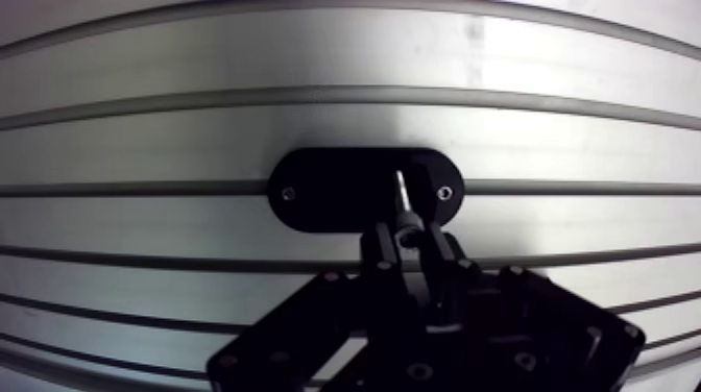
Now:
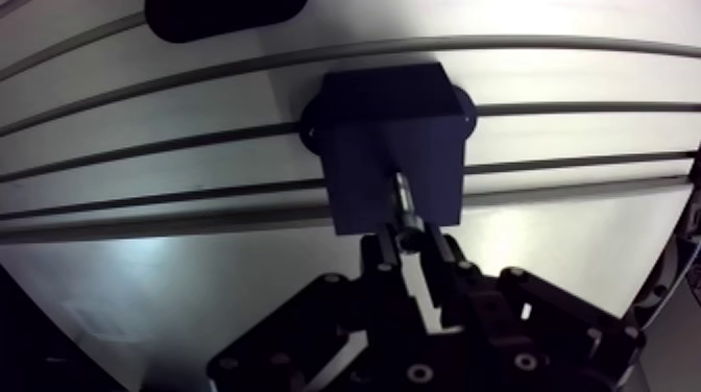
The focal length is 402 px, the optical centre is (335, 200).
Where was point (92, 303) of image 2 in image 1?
out of view
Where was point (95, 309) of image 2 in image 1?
out of view
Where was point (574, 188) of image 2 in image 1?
hidden
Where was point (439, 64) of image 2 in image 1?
[549, 279]
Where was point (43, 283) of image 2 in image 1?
out of view
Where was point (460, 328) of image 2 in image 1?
on the gripper
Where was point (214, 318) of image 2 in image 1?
out of view
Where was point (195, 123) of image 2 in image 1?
hidden
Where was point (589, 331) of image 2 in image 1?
on the gripper
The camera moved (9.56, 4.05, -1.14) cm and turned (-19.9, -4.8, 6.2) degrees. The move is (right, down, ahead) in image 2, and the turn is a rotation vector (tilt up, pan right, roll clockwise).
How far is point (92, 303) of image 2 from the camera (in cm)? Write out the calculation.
Same point in image 1: out of view, so can't triangulate
Depth by eye ~ 42.5 cm
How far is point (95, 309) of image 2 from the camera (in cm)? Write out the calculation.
Same point in image 1: out of view, so can't triangulate
Depth by eye ~ 43.2 cm
